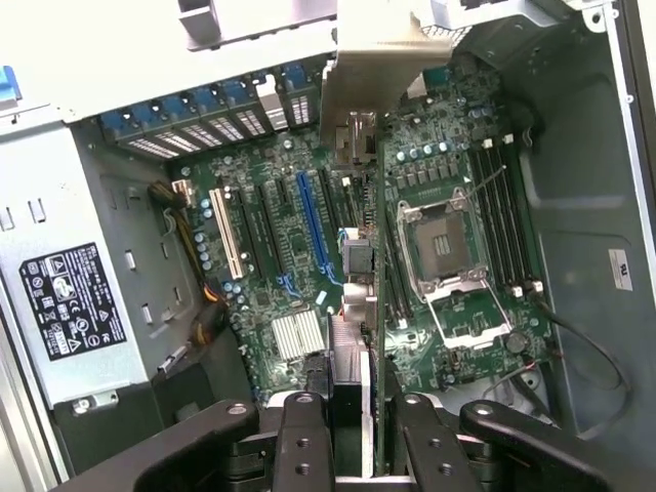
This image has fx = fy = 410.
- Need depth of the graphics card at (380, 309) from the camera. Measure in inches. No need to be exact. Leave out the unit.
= 5
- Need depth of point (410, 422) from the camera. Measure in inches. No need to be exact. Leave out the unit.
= 4
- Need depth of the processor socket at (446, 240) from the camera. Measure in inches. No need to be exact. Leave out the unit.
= 15
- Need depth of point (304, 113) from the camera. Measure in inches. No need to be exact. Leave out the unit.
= 13
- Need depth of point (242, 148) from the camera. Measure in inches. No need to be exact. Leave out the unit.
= 15
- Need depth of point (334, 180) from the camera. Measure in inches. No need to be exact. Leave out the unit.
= 15
